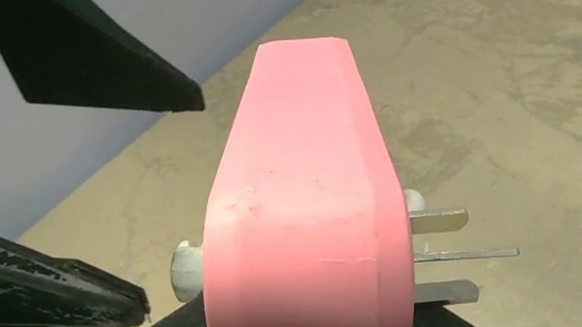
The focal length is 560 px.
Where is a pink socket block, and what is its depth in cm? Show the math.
Location: (308, 247)
Endpoints: (203, 250), (411, 250)
Size in pixels = 411 - 203 = 208 px
Physical size ≈ 3.0 cm
Depth = focal length * physical size / size in pixels = 560 * 3.0 / 208 = 8.1 cm
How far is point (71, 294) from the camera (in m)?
0.15
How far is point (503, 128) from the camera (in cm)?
47.3
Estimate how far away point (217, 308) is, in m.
0.08
